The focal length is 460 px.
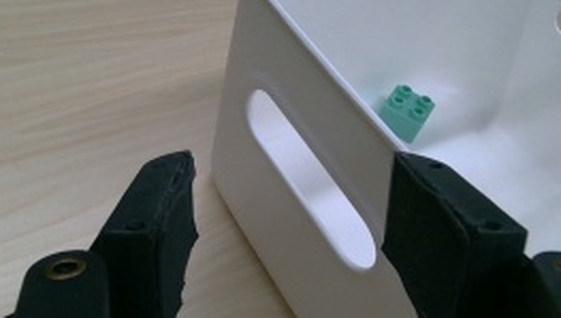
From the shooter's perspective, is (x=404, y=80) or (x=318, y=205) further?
(x=404, y=80)

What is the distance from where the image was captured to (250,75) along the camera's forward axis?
193 millimetres

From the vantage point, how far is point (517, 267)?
73 mm

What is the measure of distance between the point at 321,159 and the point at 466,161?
223mm

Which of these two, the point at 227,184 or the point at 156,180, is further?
the point at 227,184

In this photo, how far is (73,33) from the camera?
1.112ft

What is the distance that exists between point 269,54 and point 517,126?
10.52 inches

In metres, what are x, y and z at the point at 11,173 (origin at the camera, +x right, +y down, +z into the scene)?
(-0.156, 0.009, 0.258)

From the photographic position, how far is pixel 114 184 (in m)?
0.271

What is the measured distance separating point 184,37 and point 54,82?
0.107m

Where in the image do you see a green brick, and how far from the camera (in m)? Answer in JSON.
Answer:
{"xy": [408, 109], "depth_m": 0.341}

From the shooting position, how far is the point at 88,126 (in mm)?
292

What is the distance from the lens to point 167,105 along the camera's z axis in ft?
1.045

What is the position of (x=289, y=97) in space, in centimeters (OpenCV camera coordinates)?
(0.3, -2.3, 17.3)

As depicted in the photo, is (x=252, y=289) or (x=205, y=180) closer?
(x=252, y=289)

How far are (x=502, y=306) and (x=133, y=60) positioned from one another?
31.4 centimetres

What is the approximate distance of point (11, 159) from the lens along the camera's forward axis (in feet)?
0.865

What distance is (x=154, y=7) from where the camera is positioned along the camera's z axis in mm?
380
